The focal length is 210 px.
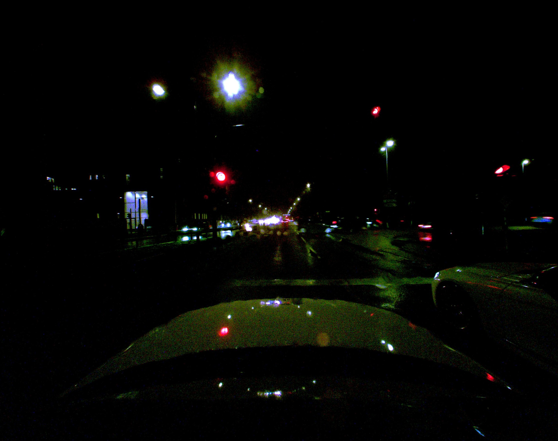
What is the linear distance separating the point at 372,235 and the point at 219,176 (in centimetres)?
1407

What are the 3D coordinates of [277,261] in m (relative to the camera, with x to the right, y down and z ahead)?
(-0.22, 1.56, 7.75)

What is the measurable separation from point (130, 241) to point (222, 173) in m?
6.73

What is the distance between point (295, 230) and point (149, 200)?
115 ft

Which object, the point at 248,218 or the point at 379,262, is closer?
the point at 379,262

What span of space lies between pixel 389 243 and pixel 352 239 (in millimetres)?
2686

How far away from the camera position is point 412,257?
26.6 feet

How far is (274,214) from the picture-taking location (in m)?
42.4

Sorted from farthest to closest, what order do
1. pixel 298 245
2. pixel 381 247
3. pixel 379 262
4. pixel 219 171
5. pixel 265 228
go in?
pixel 265 228 → pixel 298 245 → pixel 381 247 → pixel 219 171 → pixel 379 262

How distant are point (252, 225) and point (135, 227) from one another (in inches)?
773

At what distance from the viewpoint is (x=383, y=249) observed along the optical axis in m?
9.95

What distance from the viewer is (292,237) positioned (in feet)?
58.9

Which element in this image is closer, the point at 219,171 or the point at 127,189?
the point at 219,171

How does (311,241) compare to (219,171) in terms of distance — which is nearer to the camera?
(219,171)

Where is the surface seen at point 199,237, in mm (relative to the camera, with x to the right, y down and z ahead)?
(-5350, 1163, 13443)

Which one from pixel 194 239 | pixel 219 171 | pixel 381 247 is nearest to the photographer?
pixel 219 171

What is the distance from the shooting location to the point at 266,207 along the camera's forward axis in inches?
1665

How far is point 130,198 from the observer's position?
27876mm

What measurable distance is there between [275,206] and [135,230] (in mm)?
23570

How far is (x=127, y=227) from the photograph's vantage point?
106 feet

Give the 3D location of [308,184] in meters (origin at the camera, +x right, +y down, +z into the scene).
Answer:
(6.42, -8.81, 53.23)

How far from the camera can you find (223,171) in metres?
8.92

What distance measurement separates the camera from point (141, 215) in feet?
94.0
